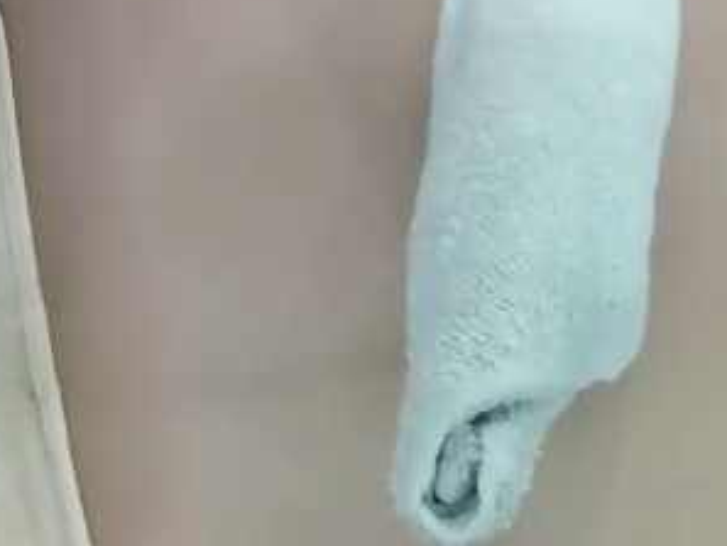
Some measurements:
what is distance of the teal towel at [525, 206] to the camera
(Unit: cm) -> 18.4 centimeters
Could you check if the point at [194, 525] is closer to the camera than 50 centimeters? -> yes
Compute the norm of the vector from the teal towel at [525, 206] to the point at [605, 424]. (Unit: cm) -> 19.0 centimeters
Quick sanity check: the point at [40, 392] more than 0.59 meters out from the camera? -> no
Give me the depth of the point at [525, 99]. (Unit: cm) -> 21.8 centimeters
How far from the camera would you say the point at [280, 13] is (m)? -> 0.350 meters
